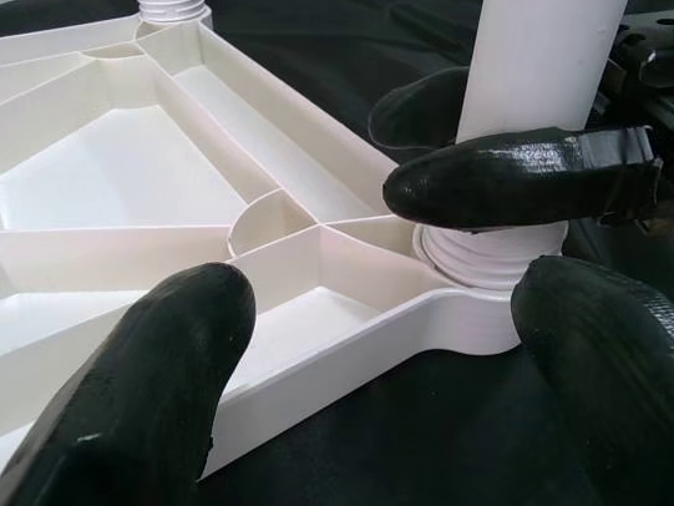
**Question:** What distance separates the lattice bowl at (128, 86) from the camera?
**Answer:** I'd need a view that shows the lattice bowl, and this one doesn't.

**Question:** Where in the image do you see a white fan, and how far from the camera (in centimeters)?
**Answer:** There isn't a white fan in this view.

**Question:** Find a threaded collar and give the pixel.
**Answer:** (487, 253)

